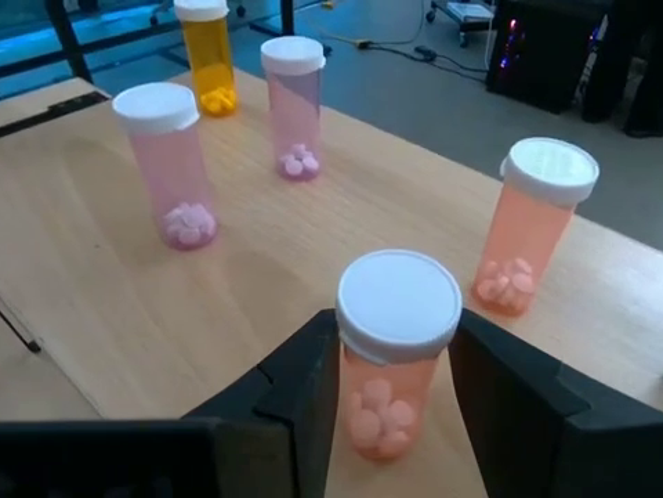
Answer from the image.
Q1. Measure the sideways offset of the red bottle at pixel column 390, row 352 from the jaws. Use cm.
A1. Left: 0.4 cm

